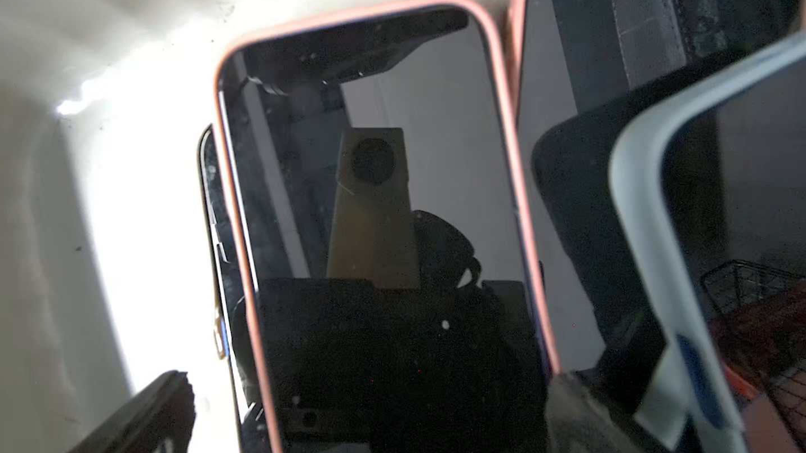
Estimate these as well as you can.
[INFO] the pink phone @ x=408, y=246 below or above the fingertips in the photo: above
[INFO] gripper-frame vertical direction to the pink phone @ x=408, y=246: up
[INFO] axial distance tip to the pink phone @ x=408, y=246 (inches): 0.9
